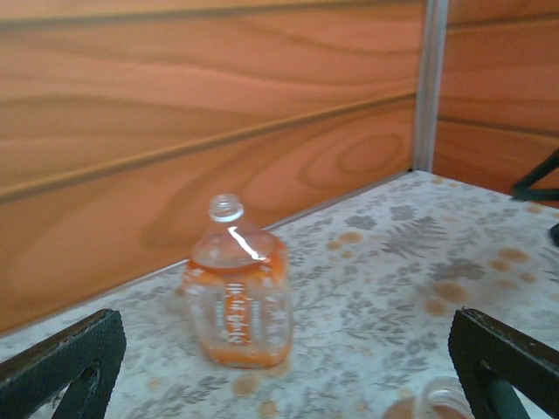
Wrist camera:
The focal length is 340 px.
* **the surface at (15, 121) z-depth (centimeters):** 44.1
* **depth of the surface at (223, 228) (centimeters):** 32.1
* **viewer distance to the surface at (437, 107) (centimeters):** 83.1
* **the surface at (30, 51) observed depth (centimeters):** 42.6
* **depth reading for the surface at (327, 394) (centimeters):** 35.0
